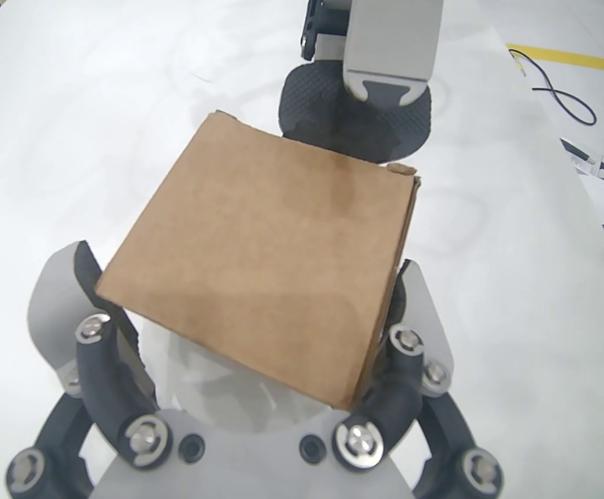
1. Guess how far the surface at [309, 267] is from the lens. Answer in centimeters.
It's 9.1 cm away.
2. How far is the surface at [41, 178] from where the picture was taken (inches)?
It's roughly 6.9 in from the lens.
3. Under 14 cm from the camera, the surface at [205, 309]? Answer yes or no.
yes
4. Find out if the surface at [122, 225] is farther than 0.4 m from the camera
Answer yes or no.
no
